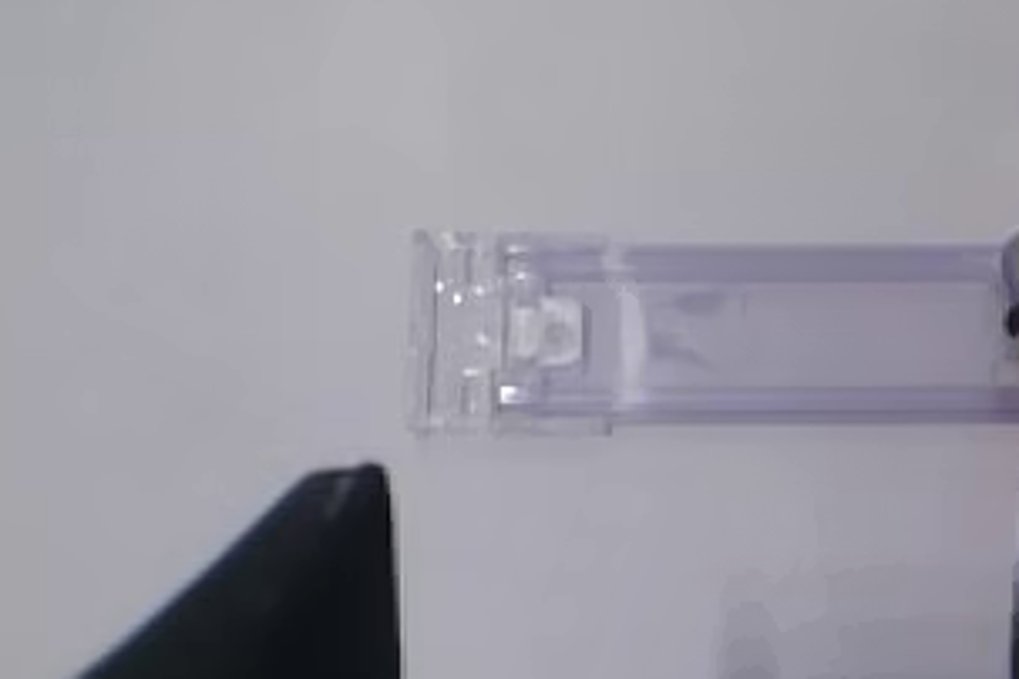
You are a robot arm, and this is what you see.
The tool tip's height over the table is 17.4 cm.
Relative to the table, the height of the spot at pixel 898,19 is 0.0 cm.
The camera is 29.7 cm above the table.
